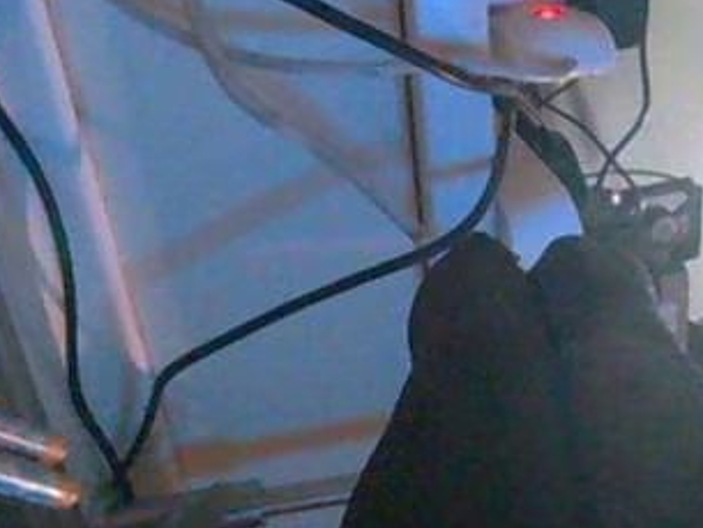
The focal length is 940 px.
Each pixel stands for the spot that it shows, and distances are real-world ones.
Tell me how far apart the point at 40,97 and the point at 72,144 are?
0.027m

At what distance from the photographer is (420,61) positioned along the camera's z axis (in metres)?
0.394

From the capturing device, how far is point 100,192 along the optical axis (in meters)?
0.481

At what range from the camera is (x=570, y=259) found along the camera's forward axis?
9.3 centimetres

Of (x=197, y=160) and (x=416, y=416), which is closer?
(x=416, y=416)

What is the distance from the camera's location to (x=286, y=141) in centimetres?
46.4

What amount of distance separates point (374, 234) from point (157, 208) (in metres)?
0.110

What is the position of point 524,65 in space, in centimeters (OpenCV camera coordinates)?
(8.4, -9.7, 44.8)

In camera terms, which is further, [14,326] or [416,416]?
[14,326]

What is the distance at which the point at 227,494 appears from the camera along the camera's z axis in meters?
0.495

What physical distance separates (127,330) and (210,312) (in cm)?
4.4

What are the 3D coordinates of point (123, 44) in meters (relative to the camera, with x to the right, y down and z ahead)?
(-0.104, -0.100, 0.438)

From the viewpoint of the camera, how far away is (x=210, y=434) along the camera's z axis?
1.848 ft

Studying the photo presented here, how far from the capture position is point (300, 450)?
57.2 cm

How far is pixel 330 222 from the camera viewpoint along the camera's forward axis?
0.490m

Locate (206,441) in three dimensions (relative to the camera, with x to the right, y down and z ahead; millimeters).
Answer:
(-83, 103, 566)

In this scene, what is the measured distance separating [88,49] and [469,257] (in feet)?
1.257

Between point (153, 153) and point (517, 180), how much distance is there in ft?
0.599

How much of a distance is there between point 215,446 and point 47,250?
160mm

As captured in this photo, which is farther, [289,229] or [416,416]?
[289,229]

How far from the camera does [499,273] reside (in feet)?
0.292
